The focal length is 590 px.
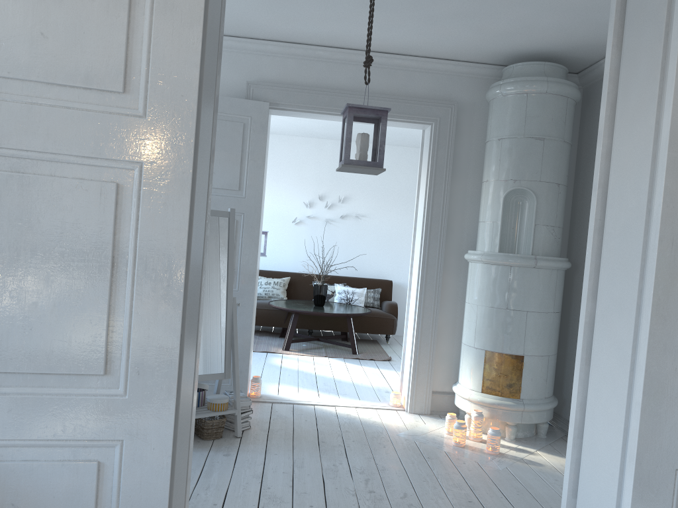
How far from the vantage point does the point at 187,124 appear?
151 cm

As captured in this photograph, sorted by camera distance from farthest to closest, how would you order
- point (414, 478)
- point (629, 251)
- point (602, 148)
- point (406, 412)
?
point (406, 412) > point (414, 478) > point (602, 148) > point (629, 251)

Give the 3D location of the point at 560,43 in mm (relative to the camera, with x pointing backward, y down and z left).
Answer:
(-4044, -1522, -1525)

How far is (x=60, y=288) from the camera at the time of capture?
1466mm

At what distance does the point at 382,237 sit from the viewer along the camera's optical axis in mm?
8701

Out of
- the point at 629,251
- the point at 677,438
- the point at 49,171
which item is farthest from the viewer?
the point at 629,251

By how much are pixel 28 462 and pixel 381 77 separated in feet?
12.8

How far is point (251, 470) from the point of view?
10.9 feet

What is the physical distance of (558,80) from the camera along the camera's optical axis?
163 inches

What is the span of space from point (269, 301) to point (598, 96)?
443 centimetres

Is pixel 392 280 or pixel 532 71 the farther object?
pixel 392 280

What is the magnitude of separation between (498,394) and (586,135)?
7.08 ft

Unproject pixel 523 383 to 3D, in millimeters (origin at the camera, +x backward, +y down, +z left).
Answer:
(-4178, 849, -1312)

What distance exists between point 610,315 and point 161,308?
1352mm

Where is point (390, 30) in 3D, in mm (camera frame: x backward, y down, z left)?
(-4045, -1618, -358)

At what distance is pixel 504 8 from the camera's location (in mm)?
3545

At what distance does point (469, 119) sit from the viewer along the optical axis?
185 inches

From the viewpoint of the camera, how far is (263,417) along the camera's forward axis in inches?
170

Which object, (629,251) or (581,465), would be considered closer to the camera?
(629,251)

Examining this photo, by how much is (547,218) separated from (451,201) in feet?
2.64

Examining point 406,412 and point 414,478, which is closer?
point 414,478

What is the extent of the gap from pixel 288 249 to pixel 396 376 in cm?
322

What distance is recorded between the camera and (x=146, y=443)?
60.4 inches
